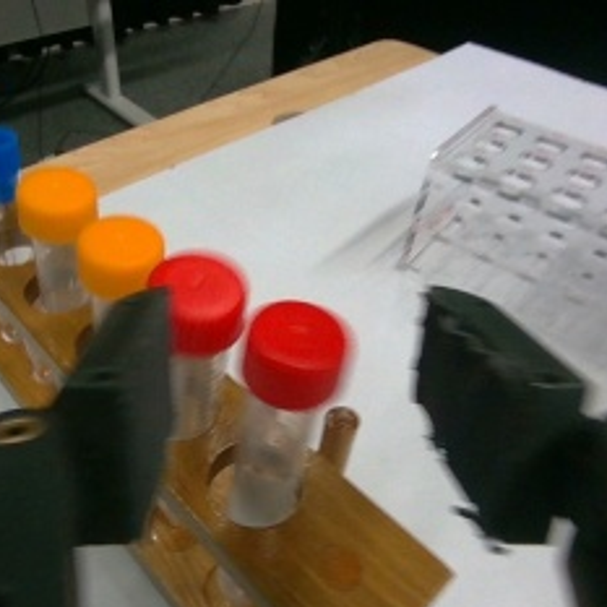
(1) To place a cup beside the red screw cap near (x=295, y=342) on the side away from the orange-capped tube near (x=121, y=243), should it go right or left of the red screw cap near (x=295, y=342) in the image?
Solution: right
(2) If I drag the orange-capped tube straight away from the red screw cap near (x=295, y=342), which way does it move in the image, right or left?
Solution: left
